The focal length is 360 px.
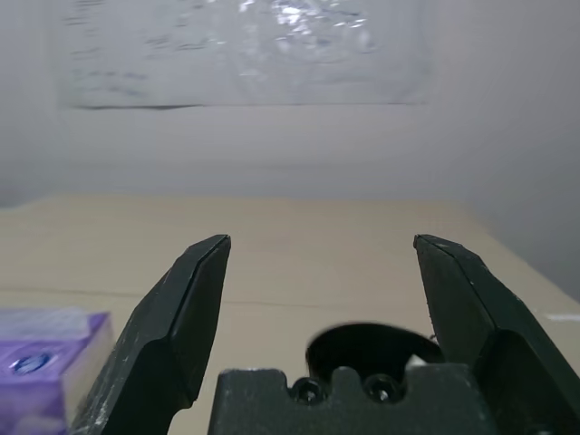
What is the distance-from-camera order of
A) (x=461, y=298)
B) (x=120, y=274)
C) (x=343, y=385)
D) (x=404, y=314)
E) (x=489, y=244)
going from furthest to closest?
1. (x=489, y=244)
2. (x=120, y=274)
3. (x=404, y=314)
4. (x=461, y=298)
5. (x=343, y=385)

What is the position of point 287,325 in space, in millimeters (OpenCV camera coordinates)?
(3, 132, 440)

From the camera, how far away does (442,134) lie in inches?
52.59

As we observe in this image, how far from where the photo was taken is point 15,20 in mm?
1354

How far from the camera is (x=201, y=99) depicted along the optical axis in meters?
1.38

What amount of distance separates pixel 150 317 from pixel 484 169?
1.52 metres

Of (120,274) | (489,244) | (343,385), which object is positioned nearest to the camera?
(343,385)

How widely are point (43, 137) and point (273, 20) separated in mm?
1046

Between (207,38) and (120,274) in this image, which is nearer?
(120,274)

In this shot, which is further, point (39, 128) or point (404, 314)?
point (39, 128)

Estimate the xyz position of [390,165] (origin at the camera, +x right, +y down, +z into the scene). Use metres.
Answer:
(0.406, -0.206, 1.385)

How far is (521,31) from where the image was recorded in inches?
47.86

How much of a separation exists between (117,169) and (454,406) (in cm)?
161.5

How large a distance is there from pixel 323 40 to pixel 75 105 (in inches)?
39.55

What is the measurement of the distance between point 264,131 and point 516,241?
1.11 meters

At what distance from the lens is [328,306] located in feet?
1.59

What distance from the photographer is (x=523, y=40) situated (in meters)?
1.22

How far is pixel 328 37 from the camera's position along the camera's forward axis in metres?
1.28

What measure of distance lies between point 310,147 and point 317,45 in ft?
1.19

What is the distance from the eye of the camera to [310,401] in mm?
60

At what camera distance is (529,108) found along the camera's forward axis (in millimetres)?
1285

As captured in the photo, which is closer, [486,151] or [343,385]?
[343,385]

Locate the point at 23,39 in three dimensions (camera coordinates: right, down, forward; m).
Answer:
(-1.008, -0.692, 1.371)
